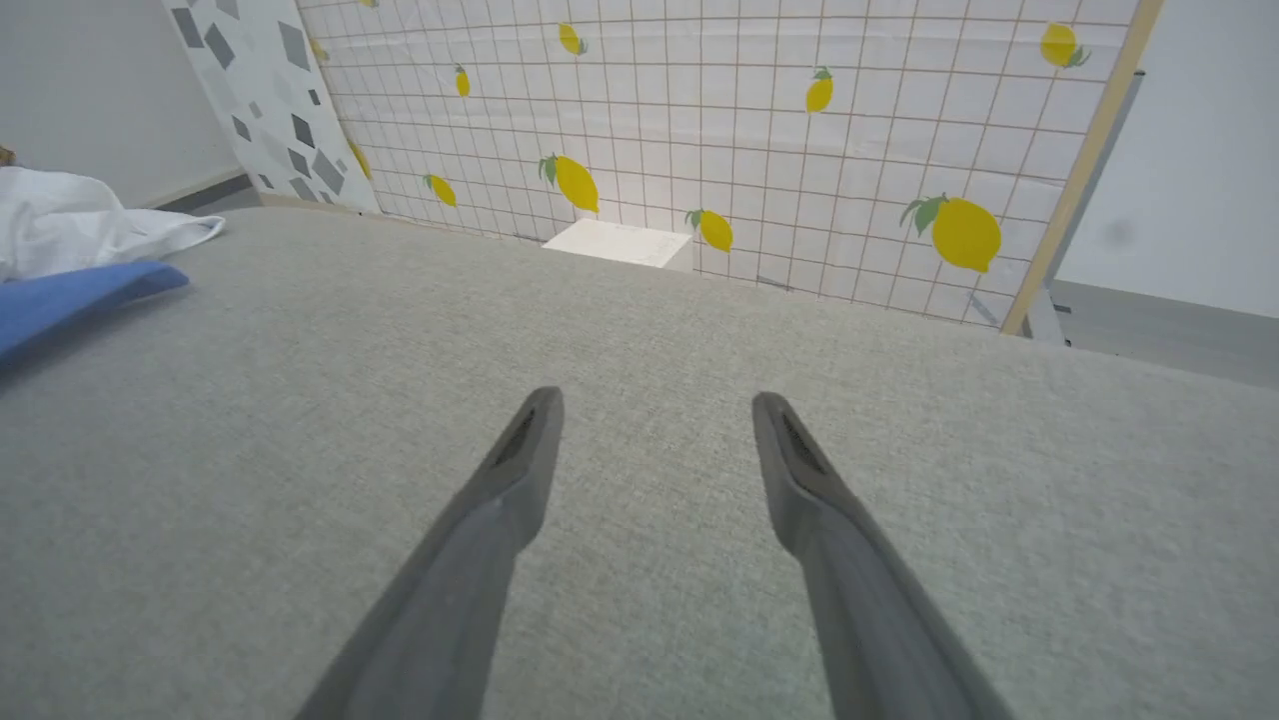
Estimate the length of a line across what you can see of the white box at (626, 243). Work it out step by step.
Real span ≈ 23.7 cm
Opposite edges: (560, 233), (694, 254)
Span in the image = sqrt((694 - 560)^2 + (254 - 233)^2) = 136 px
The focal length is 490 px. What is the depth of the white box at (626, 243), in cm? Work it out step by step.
Depth = focal length * real span / span in the image = 490 * 23.7 / 136 = 85.4 cm
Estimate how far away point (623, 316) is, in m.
0.228
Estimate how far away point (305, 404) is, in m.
0.185
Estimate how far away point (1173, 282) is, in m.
0.690
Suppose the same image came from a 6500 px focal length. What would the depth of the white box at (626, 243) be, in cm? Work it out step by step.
Depth = focal length * real span / span in the image = 6500 * 23.7 / 136 = 1132.7 cm
